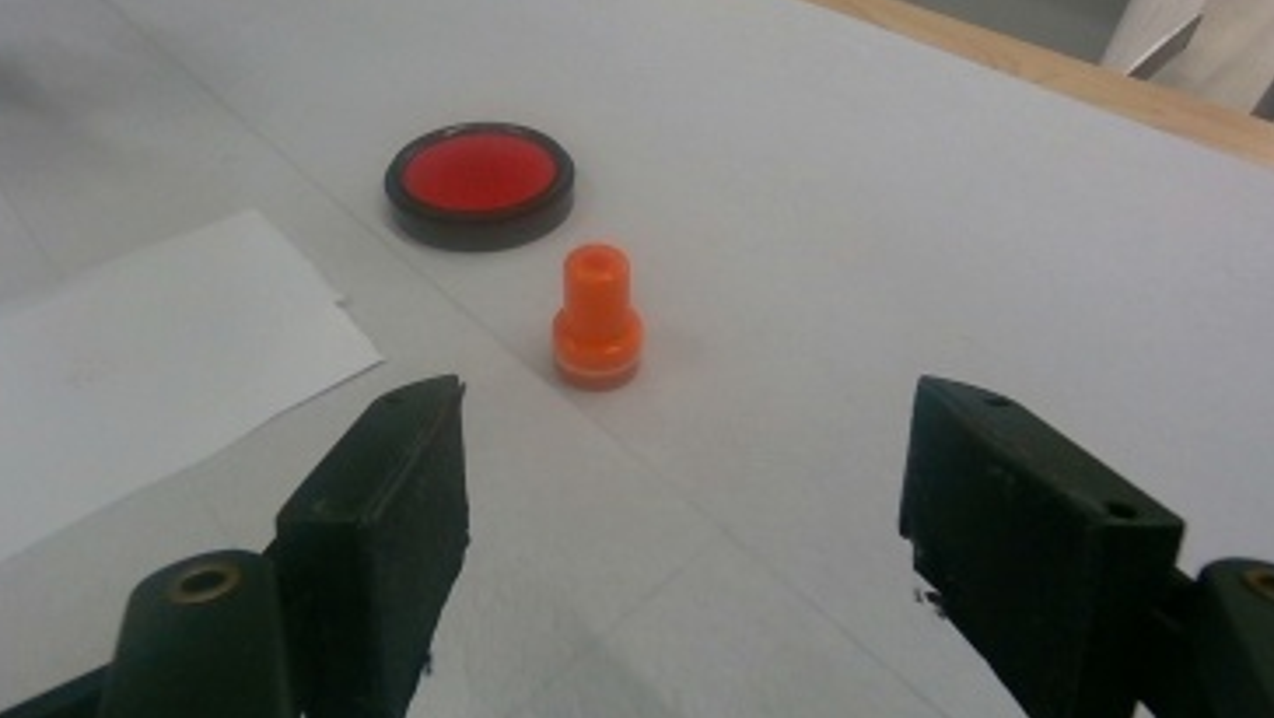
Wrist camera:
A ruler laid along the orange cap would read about 0.039 m.
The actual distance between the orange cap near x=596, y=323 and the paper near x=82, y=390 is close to 0.150 m.
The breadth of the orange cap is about 0.024 m.
